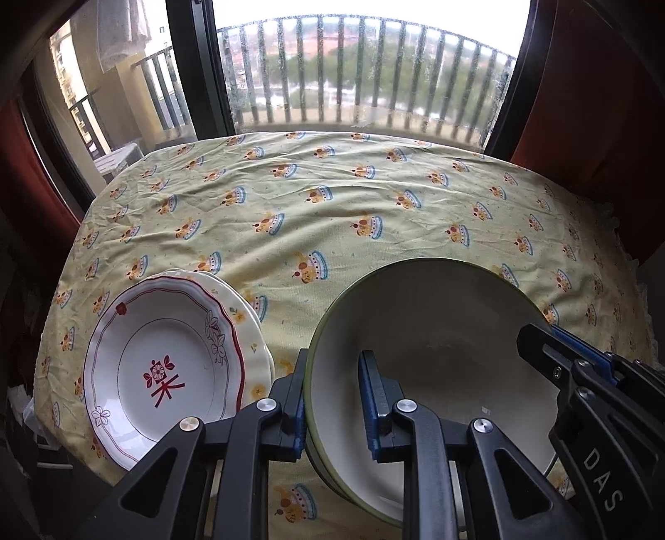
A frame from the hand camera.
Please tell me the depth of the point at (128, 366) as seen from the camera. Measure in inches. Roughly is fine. 7in
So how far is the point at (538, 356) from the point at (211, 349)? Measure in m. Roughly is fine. 0.22m
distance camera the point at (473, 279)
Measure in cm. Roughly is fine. 12cm
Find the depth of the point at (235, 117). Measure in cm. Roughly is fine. 55cm
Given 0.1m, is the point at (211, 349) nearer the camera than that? No
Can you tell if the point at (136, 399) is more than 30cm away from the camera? No
